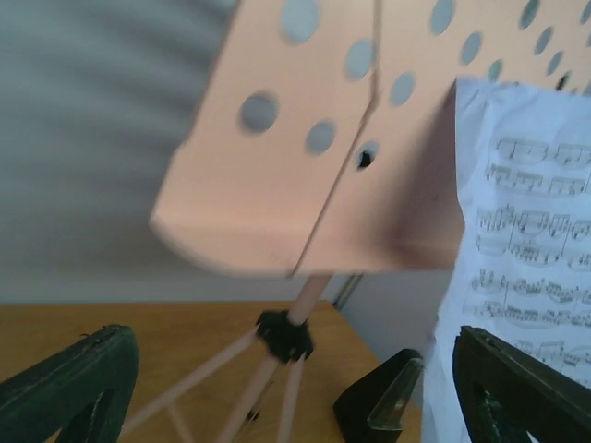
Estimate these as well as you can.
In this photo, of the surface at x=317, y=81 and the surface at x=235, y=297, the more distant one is the surface at x=235, y=297.
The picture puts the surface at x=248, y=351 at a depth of 73.7 cm.
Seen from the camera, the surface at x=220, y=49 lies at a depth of 14.5 cm.
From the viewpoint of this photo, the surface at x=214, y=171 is 17.0 cm away.
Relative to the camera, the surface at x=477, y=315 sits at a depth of 24.0 cm.
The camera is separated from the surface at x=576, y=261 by 25.0 cm.
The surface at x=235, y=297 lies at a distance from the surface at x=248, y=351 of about 15.6 cm.
